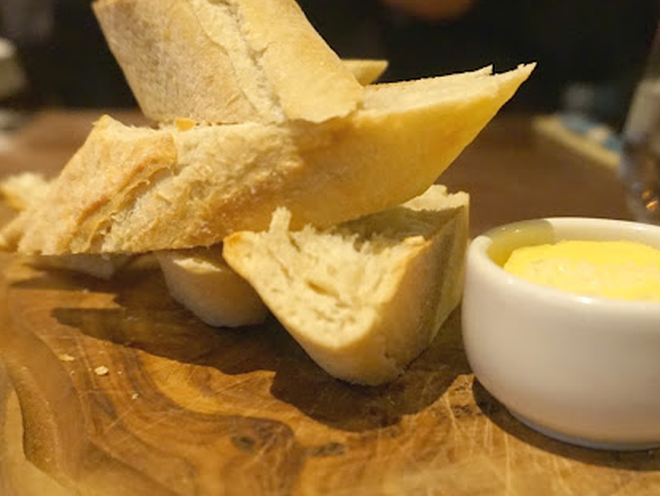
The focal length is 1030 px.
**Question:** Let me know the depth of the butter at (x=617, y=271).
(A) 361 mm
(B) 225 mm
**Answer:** (B) 225 mm

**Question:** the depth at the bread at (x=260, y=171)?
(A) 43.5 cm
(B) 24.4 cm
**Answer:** (B) 24.4 cm

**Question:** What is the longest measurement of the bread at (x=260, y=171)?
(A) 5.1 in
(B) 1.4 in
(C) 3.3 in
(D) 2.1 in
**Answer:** (A) 5.1 in

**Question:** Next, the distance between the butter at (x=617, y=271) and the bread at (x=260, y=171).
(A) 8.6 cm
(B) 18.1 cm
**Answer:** (A) 8.6 cm

